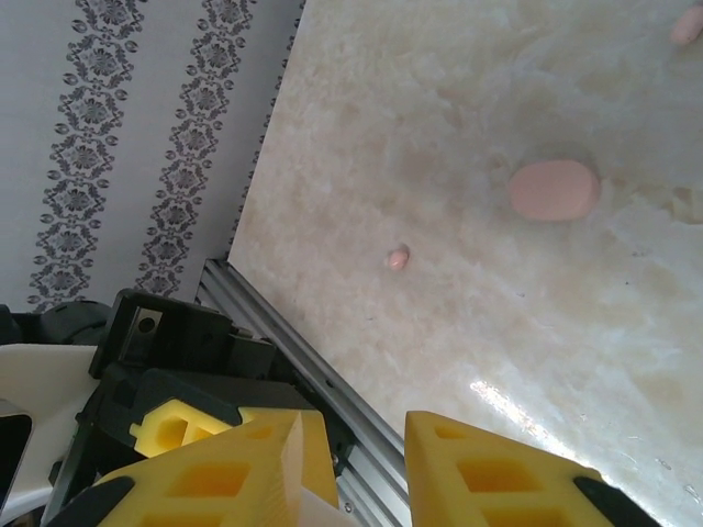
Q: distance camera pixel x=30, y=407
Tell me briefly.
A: The estimated depth of pixel x=30, y=407 from the camera is 142 millimetres.
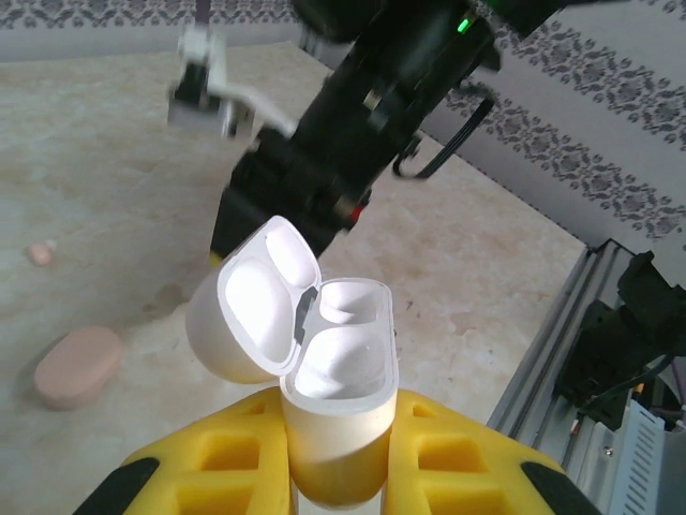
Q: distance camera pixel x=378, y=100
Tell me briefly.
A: The estimated depth of pixel x=378, y=100 from the camera is 213 millimetres.
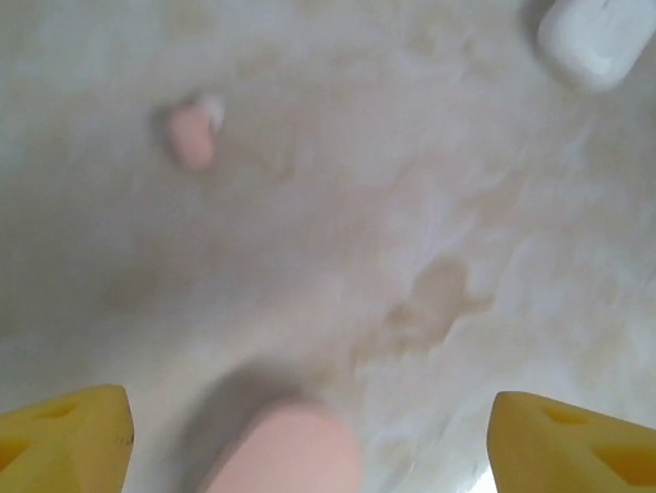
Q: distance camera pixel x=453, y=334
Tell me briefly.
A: The estimated depth of pixel x=453, y=334 from the camera is 201 millimetres.
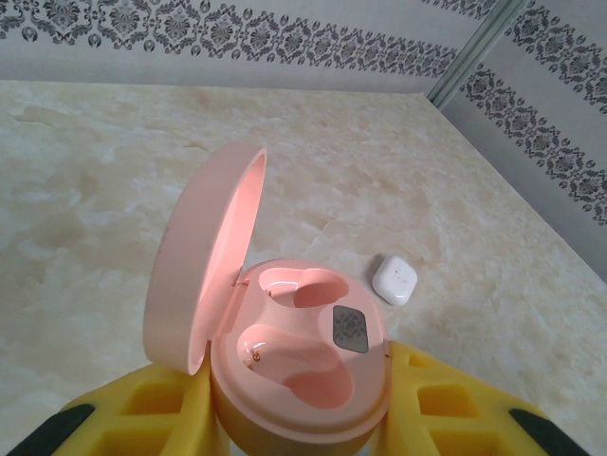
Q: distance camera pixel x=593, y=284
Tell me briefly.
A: The estimated depth of pixel x=593, y=284 from the camera is 619 millimetres.
